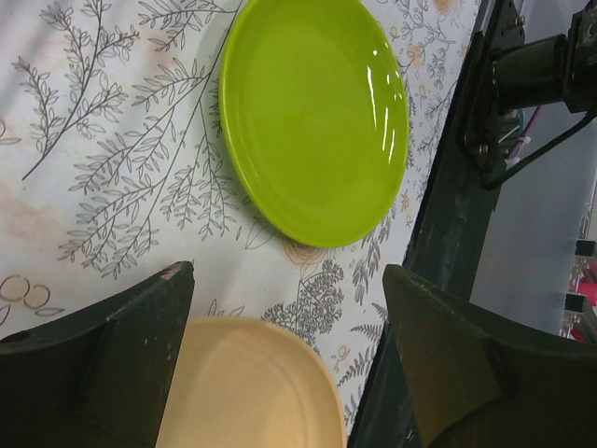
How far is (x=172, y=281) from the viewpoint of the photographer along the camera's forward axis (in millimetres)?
124

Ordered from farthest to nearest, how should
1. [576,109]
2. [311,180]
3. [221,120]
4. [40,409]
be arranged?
[576,109], [311,180], [221,120], [40,409]

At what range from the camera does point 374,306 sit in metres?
0.275

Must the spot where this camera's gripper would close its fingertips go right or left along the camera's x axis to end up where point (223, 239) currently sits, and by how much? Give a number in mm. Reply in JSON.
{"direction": "left", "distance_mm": 34}

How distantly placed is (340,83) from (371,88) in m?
0.029

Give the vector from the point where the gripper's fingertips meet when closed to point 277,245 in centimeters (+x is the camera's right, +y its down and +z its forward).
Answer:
(-0.7, -0.7, 6.3)

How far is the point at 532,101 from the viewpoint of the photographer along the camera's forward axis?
1.176 ft

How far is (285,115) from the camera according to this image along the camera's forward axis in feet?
0.678

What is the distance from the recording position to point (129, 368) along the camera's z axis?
92 mm

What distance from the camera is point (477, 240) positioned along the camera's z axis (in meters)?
0.387

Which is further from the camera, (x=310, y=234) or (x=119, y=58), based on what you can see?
(x=310, y=234)

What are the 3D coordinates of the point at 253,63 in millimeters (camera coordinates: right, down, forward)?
(-19, -84, 186)

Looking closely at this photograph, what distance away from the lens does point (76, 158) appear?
5.69 inches

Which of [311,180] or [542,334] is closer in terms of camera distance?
[542,334]

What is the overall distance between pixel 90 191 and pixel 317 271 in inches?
5.42

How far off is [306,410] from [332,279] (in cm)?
8.1

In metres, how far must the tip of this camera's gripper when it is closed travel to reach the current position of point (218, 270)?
0.053

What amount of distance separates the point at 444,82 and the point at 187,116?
255 mm

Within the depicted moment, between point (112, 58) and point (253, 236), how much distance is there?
4.15 inches

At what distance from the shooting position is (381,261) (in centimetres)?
27.9

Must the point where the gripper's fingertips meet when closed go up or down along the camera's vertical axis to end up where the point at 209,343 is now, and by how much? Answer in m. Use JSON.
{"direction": "down", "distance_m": 0.037}

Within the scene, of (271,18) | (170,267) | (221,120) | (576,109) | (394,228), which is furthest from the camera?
(576,109)

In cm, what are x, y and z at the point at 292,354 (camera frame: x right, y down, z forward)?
(0.1, 6.8, 19.5)

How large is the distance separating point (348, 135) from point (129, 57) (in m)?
0.137

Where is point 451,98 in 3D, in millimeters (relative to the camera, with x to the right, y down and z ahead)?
(148, -119, 337)

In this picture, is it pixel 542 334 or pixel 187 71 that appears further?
pixel 187 71

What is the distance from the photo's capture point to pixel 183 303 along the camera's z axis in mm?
137
